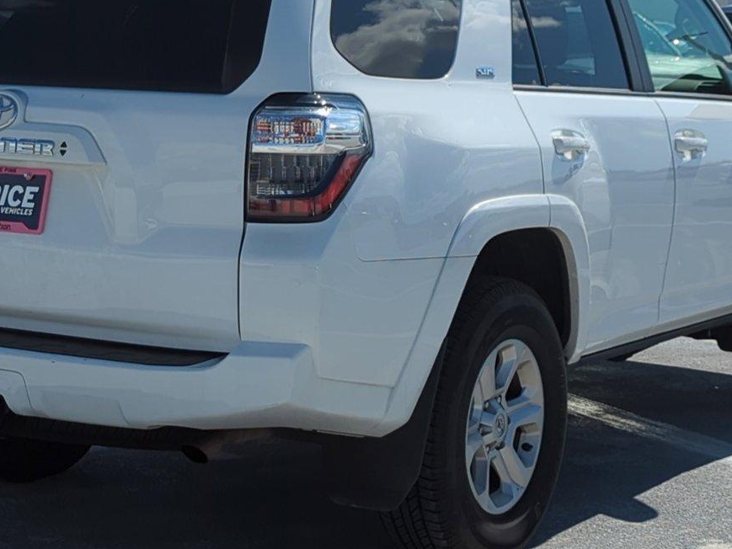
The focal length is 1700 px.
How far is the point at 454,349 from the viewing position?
15.7 feet

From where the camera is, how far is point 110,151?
438cm

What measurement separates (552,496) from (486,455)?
81 centimetres

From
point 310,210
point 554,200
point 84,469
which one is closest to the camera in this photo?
point 310,210

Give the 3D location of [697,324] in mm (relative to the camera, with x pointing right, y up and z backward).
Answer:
(1246, -188, -6425)

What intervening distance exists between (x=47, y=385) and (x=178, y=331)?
38 cm

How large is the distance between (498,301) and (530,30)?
973 millimetres

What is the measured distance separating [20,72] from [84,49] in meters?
0.20

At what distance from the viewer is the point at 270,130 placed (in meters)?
4.28

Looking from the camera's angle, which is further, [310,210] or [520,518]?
[520,518]

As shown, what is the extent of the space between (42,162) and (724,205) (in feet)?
9.53

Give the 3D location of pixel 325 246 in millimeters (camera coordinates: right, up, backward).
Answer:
(-102, 71, -4272)

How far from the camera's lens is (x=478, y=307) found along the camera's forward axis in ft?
15.9

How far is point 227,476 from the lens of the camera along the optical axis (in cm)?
610

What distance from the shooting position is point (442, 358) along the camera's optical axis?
15.6ft

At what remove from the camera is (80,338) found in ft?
14.7

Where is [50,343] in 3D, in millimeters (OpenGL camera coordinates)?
(-832, -184, -4469)

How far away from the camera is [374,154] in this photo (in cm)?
439

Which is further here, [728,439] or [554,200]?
[728,439]

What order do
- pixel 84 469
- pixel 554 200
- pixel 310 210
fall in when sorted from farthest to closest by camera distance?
pixel 84 469, pixel 554 200, pixel 310 210

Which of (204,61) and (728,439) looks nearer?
(204,61)

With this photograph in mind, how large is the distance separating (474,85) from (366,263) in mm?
853

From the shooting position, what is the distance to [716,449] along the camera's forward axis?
22.1ft
